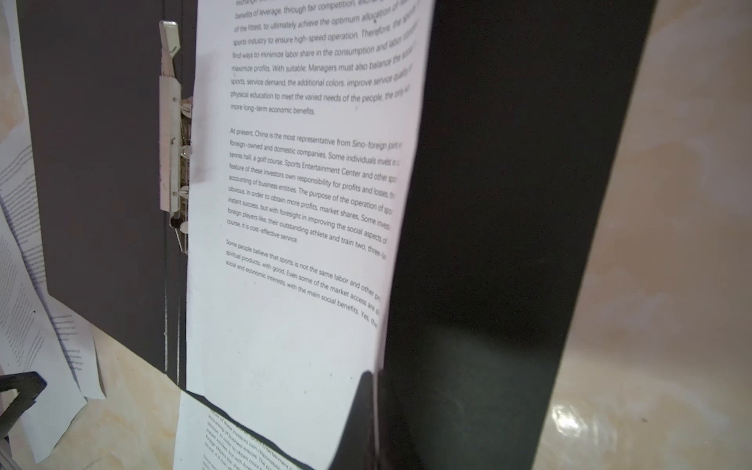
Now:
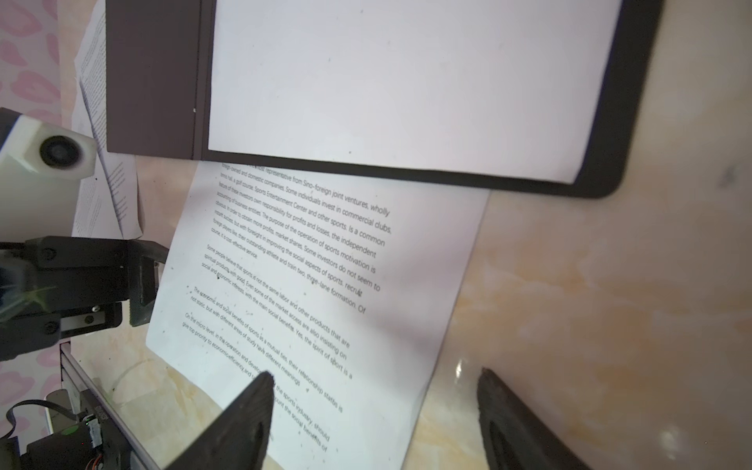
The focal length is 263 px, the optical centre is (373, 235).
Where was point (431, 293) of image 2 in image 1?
out of view
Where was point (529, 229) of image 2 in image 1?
out of view
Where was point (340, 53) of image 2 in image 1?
[314, 396]
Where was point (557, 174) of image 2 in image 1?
out of view
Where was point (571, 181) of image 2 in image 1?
out of view
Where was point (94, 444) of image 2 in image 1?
out of view
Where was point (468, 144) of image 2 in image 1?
out of view
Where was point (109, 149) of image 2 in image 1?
[51, 294]
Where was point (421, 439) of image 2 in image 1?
out of view
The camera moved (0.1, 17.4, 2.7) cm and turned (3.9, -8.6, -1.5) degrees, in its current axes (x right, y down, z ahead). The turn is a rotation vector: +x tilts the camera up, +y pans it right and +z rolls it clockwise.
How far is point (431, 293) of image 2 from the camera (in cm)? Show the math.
Same point in image 1: out of view, so can't triangulate
Depth by eye ≈ 10.5 cm
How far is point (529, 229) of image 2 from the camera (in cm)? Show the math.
Same point in image 1: out of view, so can't triangulate
Depth by eye ≈ 8.6 cm
